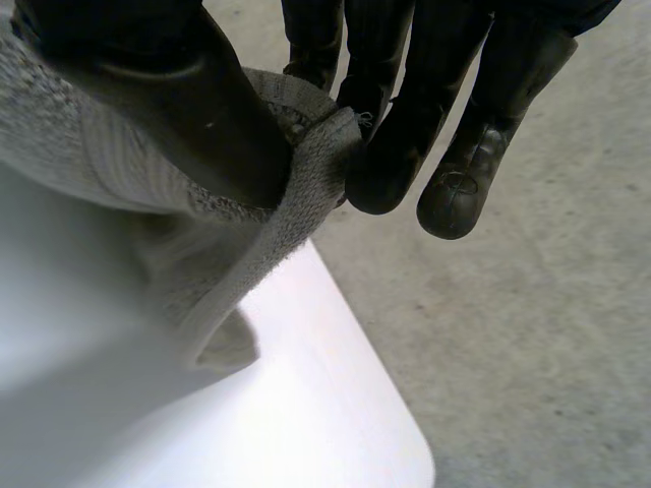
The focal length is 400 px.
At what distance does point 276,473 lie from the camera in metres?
0.378

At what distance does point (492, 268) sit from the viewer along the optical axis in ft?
1.988

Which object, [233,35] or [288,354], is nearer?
[288,354]

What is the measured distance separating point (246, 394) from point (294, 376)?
0.086 metres

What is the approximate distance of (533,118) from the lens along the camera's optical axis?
0.562 m

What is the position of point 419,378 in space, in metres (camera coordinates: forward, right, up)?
(0.668, 0.163, -0.231)

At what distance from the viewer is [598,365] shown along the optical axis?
1.849 ft

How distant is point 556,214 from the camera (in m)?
0.564

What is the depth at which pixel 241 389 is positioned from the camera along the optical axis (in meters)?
0.398

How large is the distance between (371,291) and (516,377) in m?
0.257

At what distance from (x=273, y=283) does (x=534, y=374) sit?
16.35 inches

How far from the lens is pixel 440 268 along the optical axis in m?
0.636

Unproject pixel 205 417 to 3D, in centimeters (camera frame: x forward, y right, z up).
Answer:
(34.9, -10.1, -15.5)

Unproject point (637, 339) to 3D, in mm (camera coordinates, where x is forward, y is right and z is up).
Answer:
(542, 431, -135)

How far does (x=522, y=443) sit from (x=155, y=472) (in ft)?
1.835

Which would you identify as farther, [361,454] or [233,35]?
[233,35]

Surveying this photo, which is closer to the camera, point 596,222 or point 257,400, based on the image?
point 257,400

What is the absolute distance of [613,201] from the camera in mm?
535

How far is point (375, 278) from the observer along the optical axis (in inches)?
26.77

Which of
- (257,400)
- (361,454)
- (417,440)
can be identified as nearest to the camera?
(257,400)

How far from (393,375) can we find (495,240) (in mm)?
283

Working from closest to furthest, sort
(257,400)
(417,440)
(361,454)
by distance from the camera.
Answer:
(257,400) < (361,454) < (417,440)

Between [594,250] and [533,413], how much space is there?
0.261 metres
